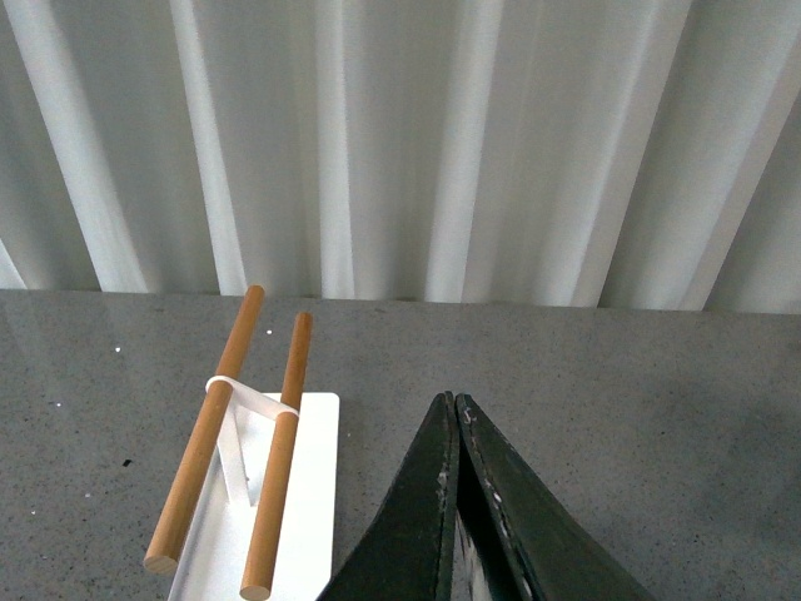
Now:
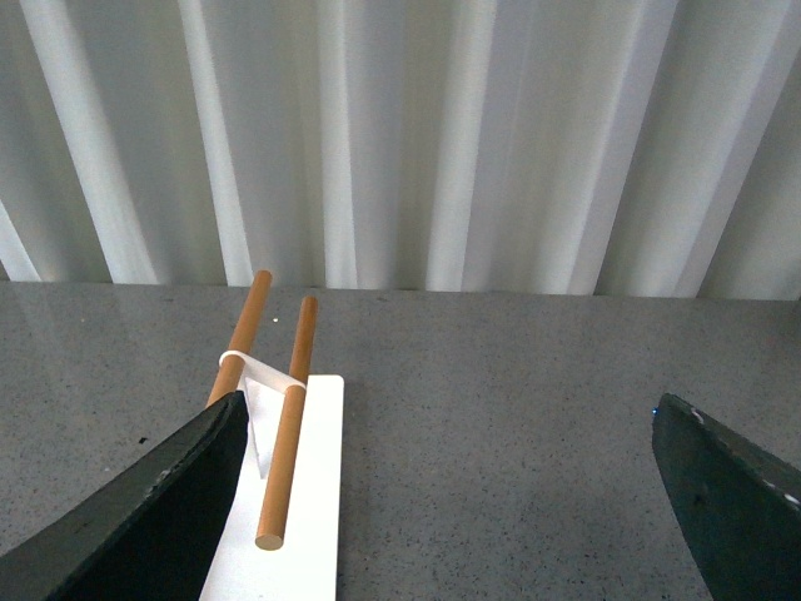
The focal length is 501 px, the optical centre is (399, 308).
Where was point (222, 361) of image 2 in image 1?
[209, 386]
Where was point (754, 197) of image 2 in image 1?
[764, 208]
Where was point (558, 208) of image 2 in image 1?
[563, 218]
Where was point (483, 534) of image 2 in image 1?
hidden
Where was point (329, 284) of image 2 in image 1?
[326, 294]
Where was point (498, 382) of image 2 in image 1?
[500, 400]
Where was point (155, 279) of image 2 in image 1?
[145, 288]
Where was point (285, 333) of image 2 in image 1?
[279, 347]
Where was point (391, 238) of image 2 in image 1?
[389, 247]
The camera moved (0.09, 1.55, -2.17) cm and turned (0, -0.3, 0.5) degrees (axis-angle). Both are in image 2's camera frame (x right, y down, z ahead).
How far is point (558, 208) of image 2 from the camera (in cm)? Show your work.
In image 1: (563, 218)
Lens distortion: small
With the camera's turn undone = (563, 218) rotated by (0, 0.3, -0.5) degrees = (565, 216)
Disparity in y = 216 - 208 = 8 px, too small to triangulate
Depth by eye ~ 64.9 cm
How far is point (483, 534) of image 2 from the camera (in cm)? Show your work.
In image 1: hidden, so can't triangulate
Depth by eye ~ 38.1 cm
